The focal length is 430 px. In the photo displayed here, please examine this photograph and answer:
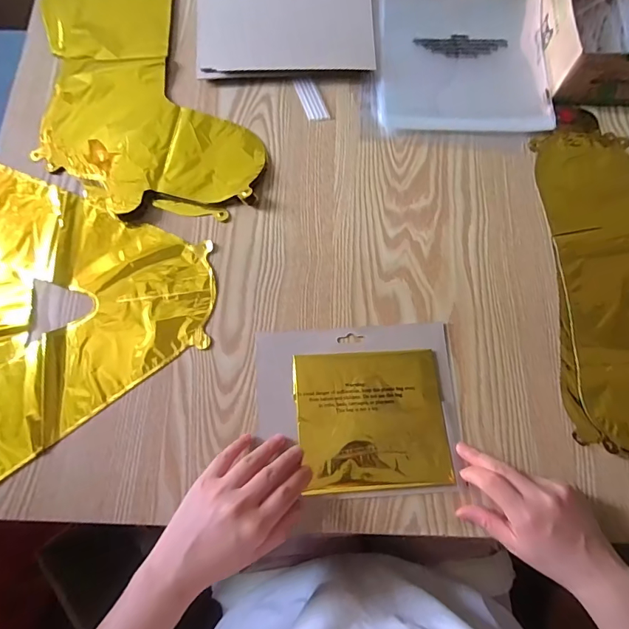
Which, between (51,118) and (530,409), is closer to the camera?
(530,409)

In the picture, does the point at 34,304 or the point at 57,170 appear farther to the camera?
the point at 57,170

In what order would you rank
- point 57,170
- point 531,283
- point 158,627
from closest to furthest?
point 158,627
point 531,283
point 57,170

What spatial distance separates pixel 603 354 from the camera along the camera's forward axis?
0.428 meters

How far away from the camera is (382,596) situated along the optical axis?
385 millimetres

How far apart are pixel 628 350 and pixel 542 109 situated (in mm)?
302

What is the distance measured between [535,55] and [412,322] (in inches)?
16.13

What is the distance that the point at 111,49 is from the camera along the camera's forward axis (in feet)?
1.865

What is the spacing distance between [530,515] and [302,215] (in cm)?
36.8

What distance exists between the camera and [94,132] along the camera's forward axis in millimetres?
526

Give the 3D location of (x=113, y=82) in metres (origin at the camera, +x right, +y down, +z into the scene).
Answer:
(-0.251, -0.289, 0.551)

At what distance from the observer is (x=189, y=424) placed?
42.0 cm

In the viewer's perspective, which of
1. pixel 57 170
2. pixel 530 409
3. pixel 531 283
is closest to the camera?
pixel 530 409

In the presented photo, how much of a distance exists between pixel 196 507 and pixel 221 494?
0.94 inches

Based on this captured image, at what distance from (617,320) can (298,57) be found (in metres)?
0.487

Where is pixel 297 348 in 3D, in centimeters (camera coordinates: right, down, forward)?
(-1.7, 3.6, 43.7)

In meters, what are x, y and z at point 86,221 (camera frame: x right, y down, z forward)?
(-0.256, -0.104, 0.491)

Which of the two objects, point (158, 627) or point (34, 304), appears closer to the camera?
point (158, 627)

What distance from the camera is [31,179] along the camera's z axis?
513 millimetres

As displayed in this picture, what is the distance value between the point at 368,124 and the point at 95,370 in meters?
0.417

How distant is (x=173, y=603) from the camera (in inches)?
12.53

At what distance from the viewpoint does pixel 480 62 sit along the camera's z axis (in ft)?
1.776

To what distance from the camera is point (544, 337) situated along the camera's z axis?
440 mm
